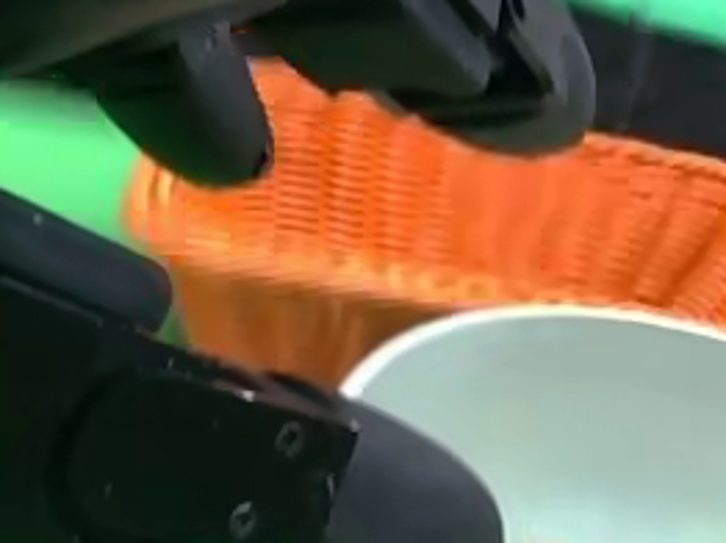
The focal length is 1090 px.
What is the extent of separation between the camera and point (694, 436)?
14.63 inches

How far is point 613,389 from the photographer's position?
0.37 m

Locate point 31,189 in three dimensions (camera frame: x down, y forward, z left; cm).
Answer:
(-4.2, 56.1, 17.0)

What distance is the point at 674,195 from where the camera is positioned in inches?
20.39

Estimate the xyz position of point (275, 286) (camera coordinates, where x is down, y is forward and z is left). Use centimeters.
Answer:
(0.5, 37.5, 3.0)

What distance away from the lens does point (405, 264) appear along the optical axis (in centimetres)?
53.3

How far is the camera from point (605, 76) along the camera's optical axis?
3.404ft

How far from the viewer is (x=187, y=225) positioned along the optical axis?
46.6 cm

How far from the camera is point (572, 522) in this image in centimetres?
36.9

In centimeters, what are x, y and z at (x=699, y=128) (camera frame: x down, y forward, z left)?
(-14.1, 106.3, -33.1)

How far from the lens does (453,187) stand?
20.63 inches

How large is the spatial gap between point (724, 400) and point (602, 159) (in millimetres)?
180

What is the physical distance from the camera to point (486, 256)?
530 millimetres

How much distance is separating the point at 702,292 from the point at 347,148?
18.4 centimetres
